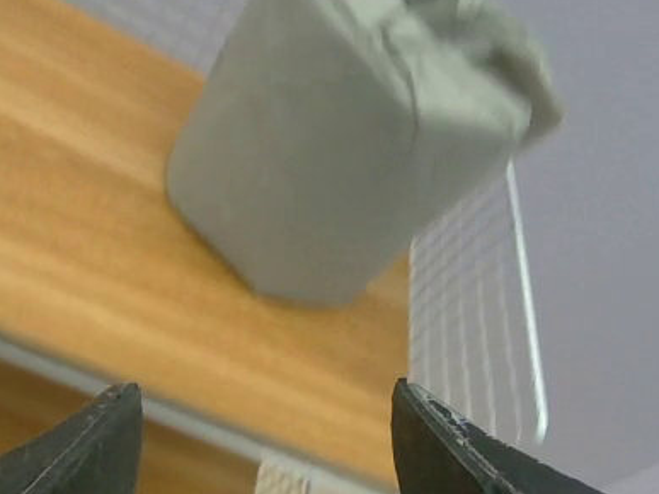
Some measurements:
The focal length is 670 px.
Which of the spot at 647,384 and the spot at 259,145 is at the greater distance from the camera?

The spot at 647,384, it's more distant.

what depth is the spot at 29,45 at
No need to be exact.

The spot at 29,45 sits about 298 mm away.

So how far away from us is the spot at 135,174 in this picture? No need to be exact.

Looks like 284 mm.

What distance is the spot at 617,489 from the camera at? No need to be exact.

Around 781 mm.

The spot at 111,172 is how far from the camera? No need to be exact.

The depth is 278 mm.

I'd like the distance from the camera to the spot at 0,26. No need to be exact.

The spot at 0,26 sits about 296 mm away.

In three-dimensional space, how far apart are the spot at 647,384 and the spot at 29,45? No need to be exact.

About 651 mm.

